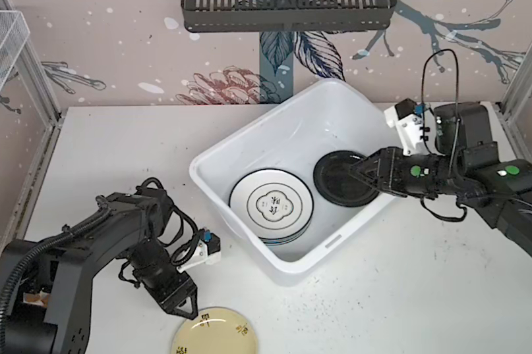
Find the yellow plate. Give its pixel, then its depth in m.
(213, 353), 0.852 m
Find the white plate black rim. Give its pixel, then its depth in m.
(275, 203), 1.025 m
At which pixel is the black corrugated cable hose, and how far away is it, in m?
(1, 290), 0.441 m
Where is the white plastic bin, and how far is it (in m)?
(324, 118), 1.127 m
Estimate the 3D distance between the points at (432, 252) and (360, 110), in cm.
33.5
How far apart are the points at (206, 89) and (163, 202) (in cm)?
48.6
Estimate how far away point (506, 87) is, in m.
1.22
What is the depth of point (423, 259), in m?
0.97
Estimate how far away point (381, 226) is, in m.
1.01
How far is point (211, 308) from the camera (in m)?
0.90
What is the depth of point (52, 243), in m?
0.53
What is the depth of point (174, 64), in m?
1.19
